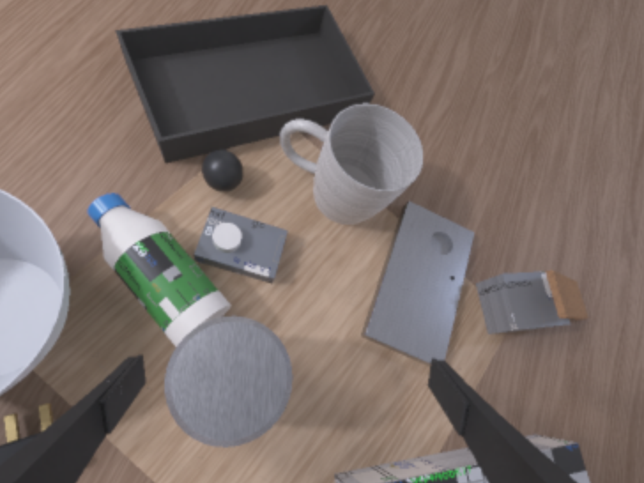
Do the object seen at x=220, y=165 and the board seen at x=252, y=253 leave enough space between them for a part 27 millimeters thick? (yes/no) No
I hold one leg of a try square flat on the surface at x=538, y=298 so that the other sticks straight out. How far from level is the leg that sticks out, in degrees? 90
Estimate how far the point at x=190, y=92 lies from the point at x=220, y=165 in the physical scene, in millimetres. 120
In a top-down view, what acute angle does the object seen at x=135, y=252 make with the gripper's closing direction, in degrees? 47
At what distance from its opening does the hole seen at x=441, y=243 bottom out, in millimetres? 8
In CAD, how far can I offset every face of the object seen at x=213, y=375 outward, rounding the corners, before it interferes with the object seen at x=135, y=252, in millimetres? 8
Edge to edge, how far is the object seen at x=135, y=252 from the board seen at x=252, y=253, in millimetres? 6
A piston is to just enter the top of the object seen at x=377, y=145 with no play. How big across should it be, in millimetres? 84
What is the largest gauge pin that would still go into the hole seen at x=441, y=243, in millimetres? 27
